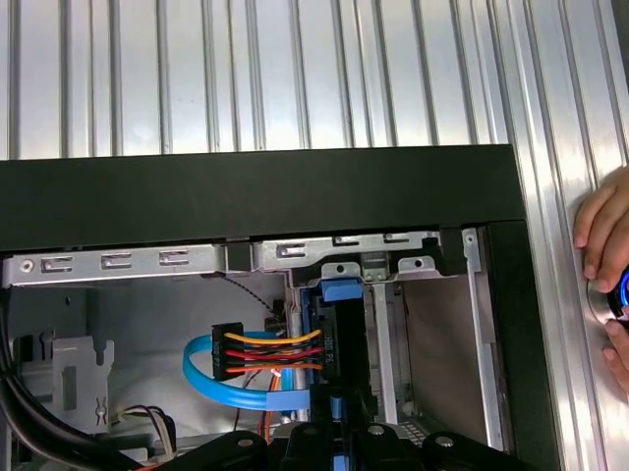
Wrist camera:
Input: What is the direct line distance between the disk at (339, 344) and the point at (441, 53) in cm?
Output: 32.6
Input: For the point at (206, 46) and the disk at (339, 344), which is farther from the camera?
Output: point at (206, 46)
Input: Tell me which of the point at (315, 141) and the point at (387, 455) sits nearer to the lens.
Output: point at (387, 455)
